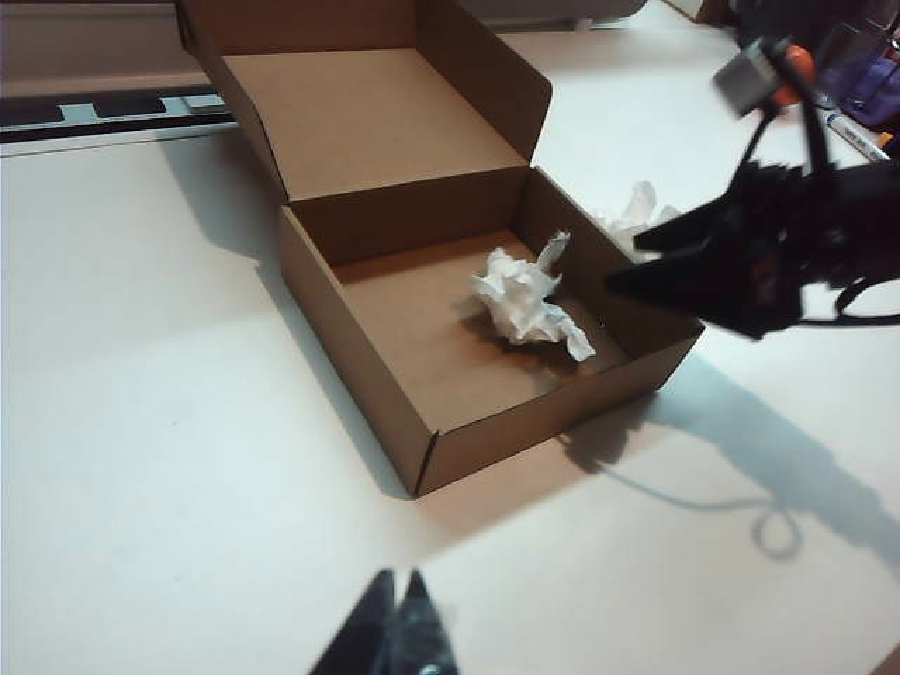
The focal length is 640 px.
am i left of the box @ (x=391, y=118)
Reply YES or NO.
NO
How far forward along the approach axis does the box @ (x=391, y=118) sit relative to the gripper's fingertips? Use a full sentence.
Along where the gripper points, the separation between its tips and the box @ (x=391, y=118) is 44.5 cm.
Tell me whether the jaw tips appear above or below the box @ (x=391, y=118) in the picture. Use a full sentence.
In the picture, the jaw tips are below the box @ (x=391, y=118).
